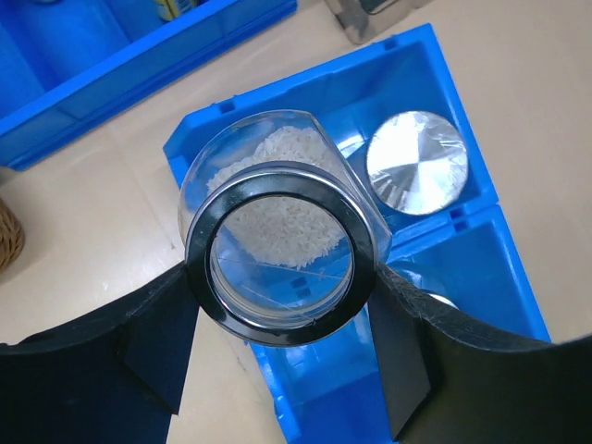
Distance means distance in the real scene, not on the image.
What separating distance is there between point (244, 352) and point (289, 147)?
293 millimetres

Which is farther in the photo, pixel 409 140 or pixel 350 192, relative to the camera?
pixel 409 140

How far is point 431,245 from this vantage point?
28.6 cm

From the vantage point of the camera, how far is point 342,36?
0.386 meters

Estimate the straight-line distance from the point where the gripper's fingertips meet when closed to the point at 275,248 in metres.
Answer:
0.011

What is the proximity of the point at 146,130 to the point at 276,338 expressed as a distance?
12.29 inches

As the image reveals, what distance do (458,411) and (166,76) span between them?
1.239 feet

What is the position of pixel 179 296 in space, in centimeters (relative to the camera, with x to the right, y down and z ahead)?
(-4.0, 2.3, 12.2)

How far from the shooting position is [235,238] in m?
0.139

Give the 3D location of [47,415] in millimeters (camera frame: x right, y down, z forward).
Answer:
(-44, 33, 62)

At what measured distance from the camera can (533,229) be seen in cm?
41.3

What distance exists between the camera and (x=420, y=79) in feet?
0.976

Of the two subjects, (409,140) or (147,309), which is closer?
(147,309)

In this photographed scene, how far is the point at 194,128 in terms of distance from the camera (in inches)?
10.65

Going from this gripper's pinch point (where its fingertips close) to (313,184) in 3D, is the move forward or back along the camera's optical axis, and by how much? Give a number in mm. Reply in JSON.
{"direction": "back", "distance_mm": 29}

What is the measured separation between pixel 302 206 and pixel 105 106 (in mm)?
303

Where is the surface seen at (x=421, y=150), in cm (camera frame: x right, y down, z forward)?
(8.0, -5.0, 23.6)

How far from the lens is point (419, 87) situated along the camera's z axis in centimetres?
30.4

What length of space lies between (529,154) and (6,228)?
0.555m

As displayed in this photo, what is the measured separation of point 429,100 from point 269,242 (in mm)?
227

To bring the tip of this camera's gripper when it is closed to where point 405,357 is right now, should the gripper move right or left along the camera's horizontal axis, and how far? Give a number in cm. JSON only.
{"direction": "right", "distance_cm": 3.4}

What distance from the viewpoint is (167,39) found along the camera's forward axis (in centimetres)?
28.7

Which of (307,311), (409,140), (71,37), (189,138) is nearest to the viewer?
(307,311)

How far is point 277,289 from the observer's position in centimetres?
14.6

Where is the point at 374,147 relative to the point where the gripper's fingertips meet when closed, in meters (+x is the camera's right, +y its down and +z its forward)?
(0.055, -0.068, 0.087)

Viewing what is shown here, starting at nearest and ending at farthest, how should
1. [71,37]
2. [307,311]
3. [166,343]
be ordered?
[166,343] < [307,311] < [71,37]

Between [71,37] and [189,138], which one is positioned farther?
[71,37]
